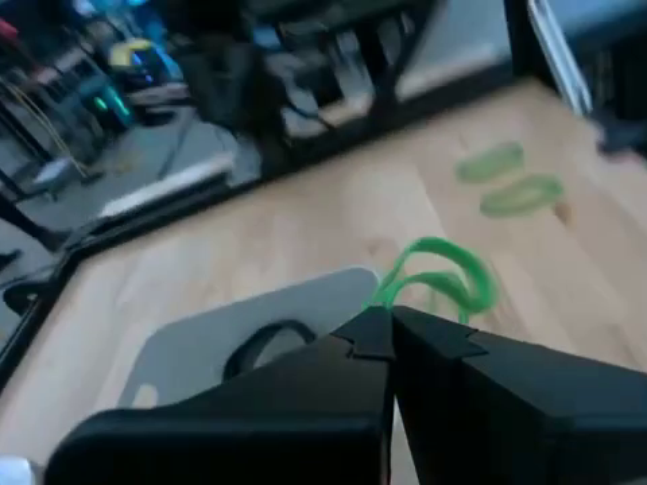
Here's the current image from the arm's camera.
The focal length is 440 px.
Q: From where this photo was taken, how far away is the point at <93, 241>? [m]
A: 0.698 metres.
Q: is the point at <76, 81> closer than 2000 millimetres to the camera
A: No.
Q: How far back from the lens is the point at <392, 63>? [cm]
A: 56.1 centimetres.
